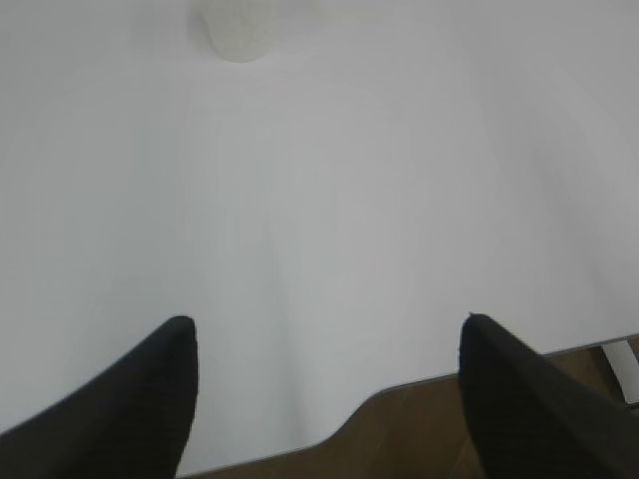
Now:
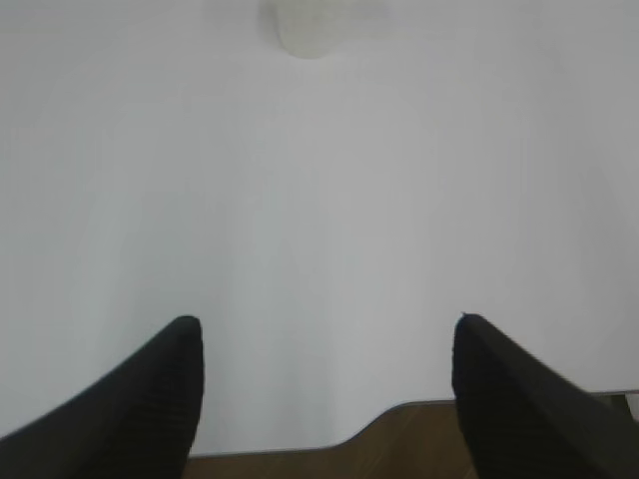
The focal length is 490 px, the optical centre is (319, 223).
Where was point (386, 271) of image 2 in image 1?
[353, 262]
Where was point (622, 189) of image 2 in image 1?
[569, 146]
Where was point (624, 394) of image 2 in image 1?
[600, 345]
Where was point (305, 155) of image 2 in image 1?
[255, 157]
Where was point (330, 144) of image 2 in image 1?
[280, 142]
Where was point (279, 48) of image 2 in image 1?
[213, 52]
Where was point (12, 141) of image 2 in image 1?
out of view
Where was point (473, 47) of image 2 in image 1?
[407, 27]
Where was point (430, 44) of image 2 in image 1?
[365, 29]
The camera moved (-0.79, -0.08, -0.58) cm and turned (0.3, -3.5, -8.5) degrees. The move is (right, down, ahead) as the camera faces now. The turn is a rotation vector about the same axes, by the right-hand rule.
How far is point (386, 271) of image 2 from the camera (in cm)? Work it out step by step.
Match in image 1: (353, 262)
Lens distortion: small
Without the rotation = (353, 262) rotated by (-0.3, 3.5, 8.5) degrees = (377, 272)
Shift in x = 377 - 386 = -9 px, too small to triangulate
Estimated depth ~ 36.8 cm
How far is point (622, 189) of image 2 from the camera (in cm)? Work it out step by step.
Match in image 1: (569, 146)
Lens distortion: small
Without the rotation = (569, 146) rotated by (-0.3, 3.5, 8.5) degrees = (617, 187)
Shift in x = 617 - 622 = -5 px, too small to triangulate
Estimated depth ~ 41.2 cm
